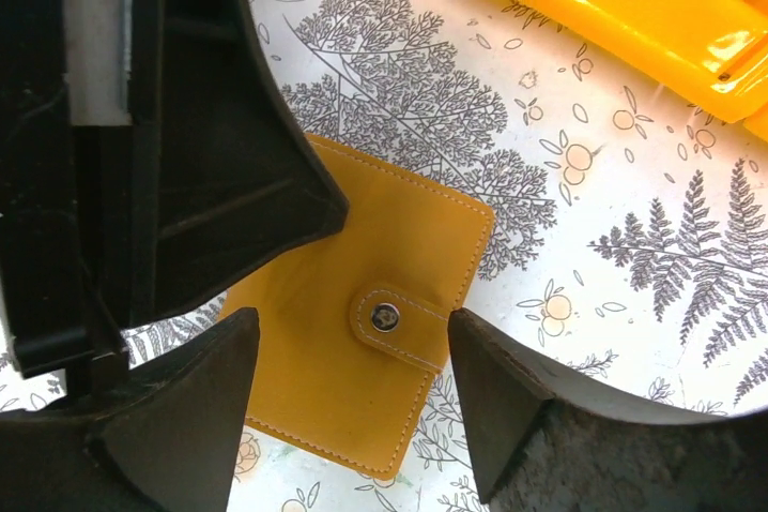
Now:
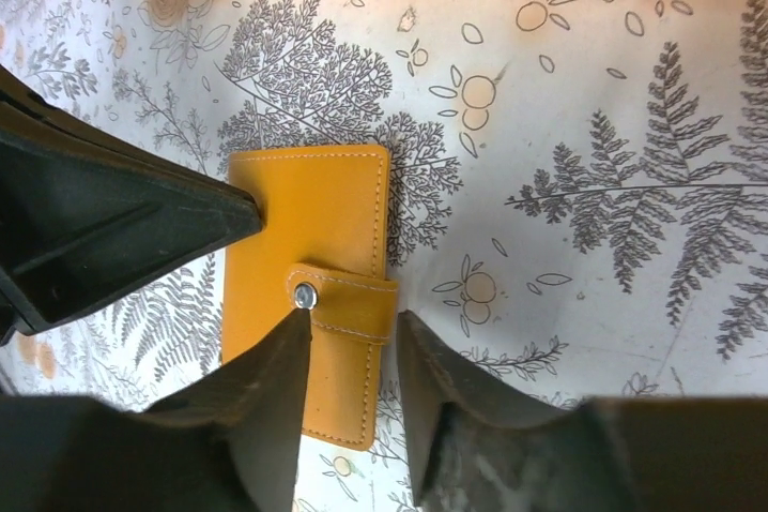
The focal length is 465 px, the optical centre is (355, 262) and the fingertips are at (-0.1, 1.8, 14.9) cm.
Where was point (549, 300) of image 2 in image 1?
[609, 322]
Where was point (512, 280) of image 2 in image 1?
[585, 304]
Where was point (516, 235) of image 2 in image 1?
[591, 270]
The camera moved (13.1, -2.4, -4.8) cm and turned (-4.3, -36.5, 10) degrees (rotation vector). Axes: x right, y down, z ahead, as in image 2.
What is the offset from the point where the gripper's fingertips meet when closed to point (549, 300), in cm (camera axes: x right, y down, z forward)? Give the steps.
Same point in image 1: (609, 322)
Lens distortion: small
Without the rotation = (609, 322) rotated by (4.3, 36.5, -10) degrees = (1368, 192)
Disparity in x = 1368 - 549 = 819 px
Pixels from centre = 1368 - 355 = 1013 px
Depth = (focal length * move right - pixels from centre * move ahead) / disparity = (465 * 13.1 - 1013 * (-4.8)) / 819 = (6091.5 - (-4862.4)) / 819 = 10953.9 / 819 = 13.4 cm
Right of the camera = (x - centre x) * depth / focal length = (549 - 355) * 13.4 / 465 = 5.6 cm
Down from the camera = (y - centre y) * depth / focal length = (300 - 262) * 13.4 / 465 = 1.1 cm
From the fingertips = (right, down, depth) - fingertips = (5.6, 1.1, 13.4) - (-0.1, 1.8, 14.9) = (5.7, -0.7, -1.5) cm
Would the fingertips close on that exact spot? no
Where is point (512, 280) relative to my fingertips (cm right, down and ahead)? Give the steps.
Same point in image 1: (585, 304)
Lens distortion: small
Without the rotation = (585, 304) rotated by (4.3, 36.5, -10) degrees = (1264, 167)
Disparity in x = 1264 - 512 = 752 px
Pixels from centre = 1264 - 355 = 909 px
Depth = (focal length * move right - pixels from centre * move ahead) / disparity = (465 * 13.1 - 909 * (-4.8)) / 752 = (6091.5 - (-4363.2)) / 752 = 10454.7 / 752 = 13.9 cm
Right of the camera = (x - centre x) * depth / focal length = (512 - 355) * 13.9 / 465 = 4.7 cm
Down from the camera = (y - centre y) * depth / focal length = (280 - 262) * 13.9 / 465 = 0.5 cm
From the fingertips = (right, down, depth) - fingertips = (4.7, 0.5, 13.9) - (-0.1, 1.8, 14.9) = (4.8, -1.3, -1.0) cm
Would the fingertips close on that exact spot? maybe
